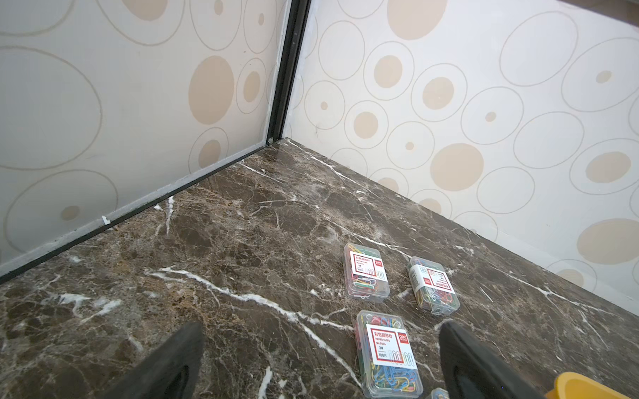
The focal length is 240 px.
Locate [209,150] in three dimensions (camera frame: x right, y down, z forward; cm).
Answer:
(-21.3, -8.7, 45.8)

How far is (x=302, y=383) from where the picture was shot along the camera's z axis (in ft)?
0.67

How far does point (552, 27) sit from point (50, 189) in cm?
73.8

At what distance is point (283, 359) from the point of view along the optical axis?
0.21 metres

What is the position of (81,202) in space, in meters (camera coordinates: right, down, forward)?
(-0.286, 0.003, 0.283)

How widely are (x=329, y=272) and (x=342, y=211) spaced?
5.50 inches

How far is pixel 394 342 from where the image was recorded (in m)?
0.23

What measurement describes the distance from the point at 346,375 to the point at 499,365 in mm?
188

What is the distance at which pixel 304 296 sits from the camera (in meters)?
0.27

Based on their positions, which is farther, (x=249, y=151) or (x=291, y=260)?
(x=249, y=151)

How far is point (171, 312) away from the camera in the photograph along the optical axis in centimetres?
21.4

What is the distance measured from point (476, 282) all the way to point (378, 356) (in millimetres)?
274

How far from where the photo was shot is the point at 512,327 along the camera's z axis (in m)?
0.34

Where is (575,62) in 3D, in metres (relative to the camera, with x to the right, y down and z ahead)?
(0.436, -0.219, 0.406)

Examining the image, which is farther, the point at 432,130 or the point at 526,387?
the point at 432,130

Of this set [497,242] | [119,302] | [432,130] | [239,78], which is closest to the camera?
[119,302]

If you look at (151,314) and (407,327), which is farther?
(407,327)

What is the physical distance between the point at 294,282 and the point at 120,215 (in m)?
0.26

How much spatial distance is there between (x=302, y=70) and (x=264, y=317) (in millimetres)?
520

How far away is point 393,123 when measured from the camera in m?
0.55

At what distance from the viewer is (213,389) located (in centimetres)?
18.2

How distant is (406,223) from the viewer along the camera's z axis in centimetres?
47.0

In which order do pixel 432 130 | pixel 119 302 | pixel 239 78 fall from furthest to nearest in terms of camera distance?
pixel 432 130, pixel 239 78, pixel 119 302
